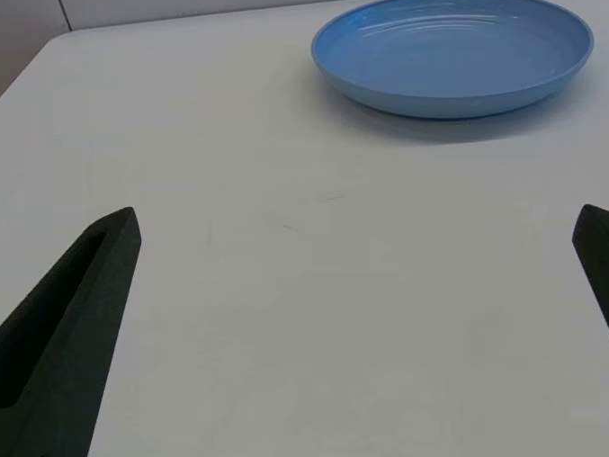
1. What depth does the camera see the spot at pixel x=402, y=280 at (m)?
Depth: 0.276m.
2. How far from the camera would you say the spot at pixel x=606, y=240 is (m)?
The spot at pixel x=606, y=240 sits about 0.105m away.
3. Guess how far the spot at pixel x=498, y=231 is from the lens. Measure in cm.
Approximately 29.5cm.
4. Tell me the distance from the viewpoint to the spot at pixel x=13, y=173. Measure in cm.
It's 39.9cm away.
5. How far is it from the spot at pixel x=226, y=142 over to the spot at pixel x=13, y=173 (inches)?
My estimate is 5.8in.
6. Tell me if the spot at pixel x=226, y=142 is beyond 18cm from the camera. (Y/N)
Y
